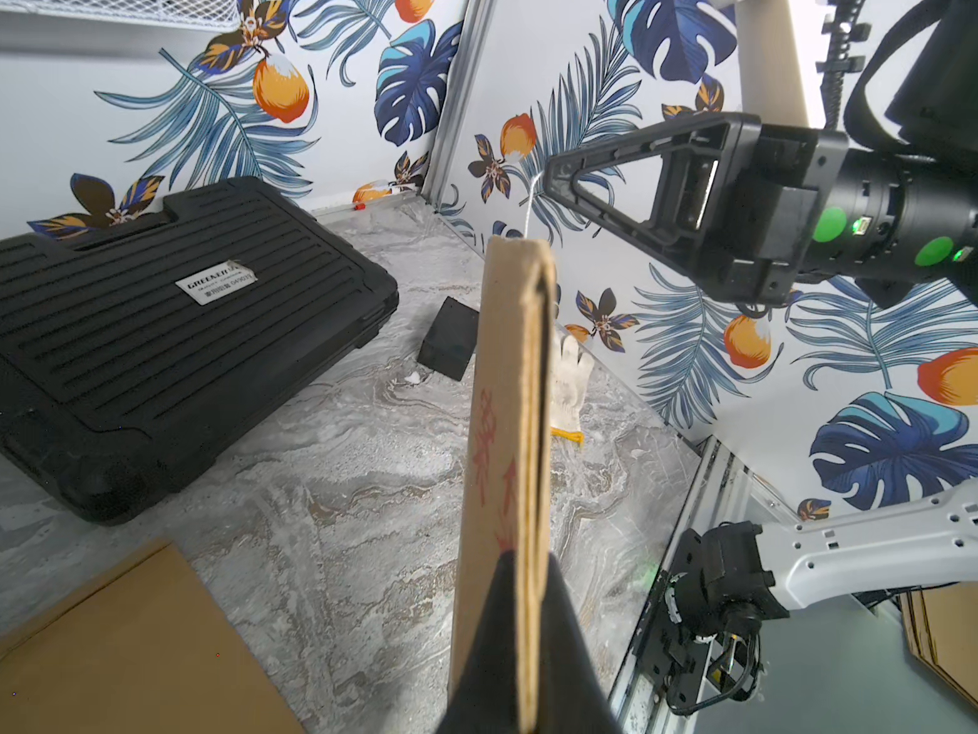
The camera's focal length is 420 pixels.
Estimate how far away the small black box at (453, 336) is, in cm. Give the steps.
Real size ~ 11.0 cm
Opposite edges: (437, 371), (468, 306)
Apparent size = sqrt((468 - 437)**2 + (371 - 306)**2) = 72 px
Depth = focal length * real size / apparent size = 420 * 11.0 / 72 = 64.2 cm
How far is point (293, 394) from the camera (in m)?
0.472
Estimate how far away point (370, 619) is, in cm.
38.9
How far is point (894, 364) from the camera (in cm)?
56.0
